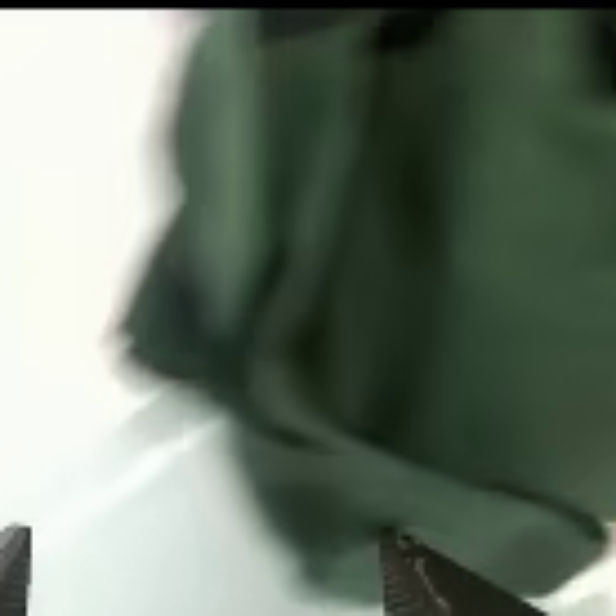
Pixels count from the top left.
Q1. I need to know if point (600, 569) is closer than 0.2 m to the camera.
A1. Nope

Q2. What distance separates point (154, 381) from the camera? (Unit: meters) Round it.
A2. Point (154, 381) sits about 0.37 m away.

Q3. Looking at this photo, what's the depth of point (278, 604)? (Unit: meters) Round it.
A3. About 0.38 m.

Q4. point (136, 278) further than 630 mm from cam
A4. Nope

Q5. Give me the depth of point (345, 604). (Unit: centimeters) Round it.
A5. 38 cm, roughly.

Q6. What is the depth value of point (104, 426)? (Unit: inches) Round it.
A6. Estimated at 14 in.

